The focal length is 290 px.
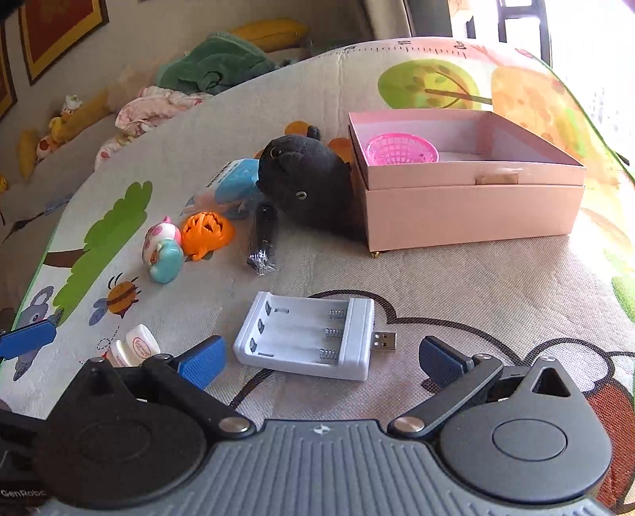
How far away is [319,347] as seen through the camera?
0.163m

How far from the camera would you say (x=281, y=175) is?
22.7 cm

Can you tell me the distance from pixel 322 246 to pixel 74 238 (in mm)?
461

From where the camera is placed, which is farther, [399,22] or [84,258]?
[399,22]

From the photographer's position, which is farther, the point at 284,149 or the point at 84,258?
the point at 84,258

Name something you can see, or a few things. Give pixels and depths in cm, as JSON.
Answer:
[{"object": "white battery charger", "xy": [308, 335], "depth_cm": 17.0}, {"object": "pink box", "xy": [472, 206], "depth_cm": 19.3}, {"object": "black plush toy", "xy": [306, 188], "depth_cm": 22.7}, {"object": "play mat", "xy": [457, 278], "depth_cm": 19.8}]

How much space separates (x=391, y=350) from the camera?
0.545ft

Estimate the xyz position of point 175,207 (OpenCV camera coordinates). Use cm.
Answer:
(-20.8, -8.5, 38.0)

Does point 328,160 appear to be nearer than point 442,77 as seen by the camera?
Yes

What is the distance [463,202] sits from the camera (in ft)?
0.627

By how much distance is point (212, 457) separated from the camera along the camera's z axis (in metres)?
0.045

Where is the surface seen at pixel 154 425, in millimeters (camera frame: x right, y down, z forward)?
(-36, 34, 50)

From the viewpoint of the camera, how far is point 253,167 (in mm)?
294

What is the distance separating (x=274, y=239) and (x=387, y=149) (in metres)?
0.172

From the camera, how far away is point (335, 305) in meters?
0.182

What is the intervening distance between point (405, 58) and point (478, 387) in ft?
1.591

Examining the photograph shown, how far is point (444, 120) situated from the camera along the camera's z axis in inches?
12.74

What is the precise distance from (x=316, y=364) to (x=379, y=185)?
0.389ft
